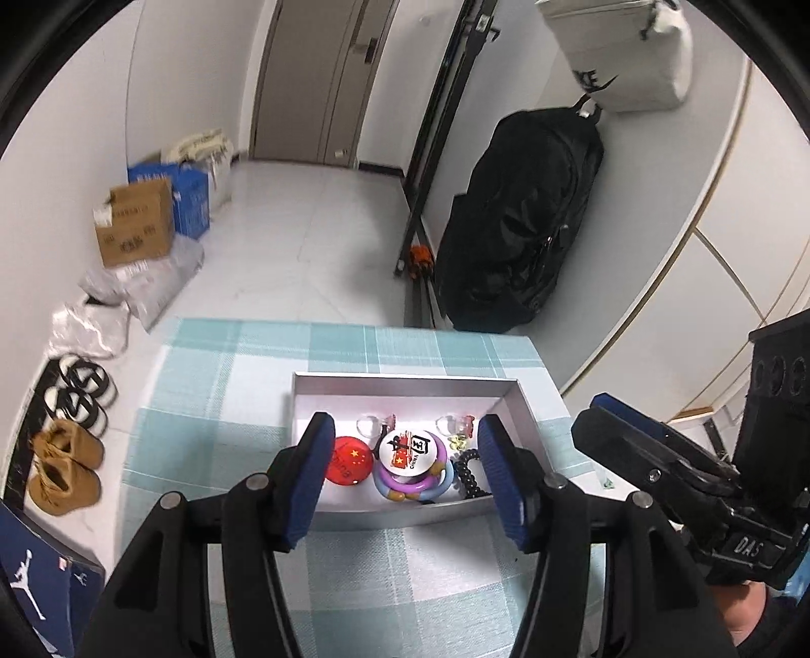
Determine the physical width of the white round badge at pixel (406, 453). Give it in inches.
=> 1.7 inches
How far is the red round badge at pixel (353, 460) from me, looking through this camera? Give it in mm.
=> 225 millimeters
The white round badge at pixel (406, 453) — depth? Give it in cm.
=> 21.7 centimeters
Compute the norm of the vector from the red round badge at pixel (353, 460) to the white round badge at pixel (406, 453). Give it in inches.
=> 1.7 inches
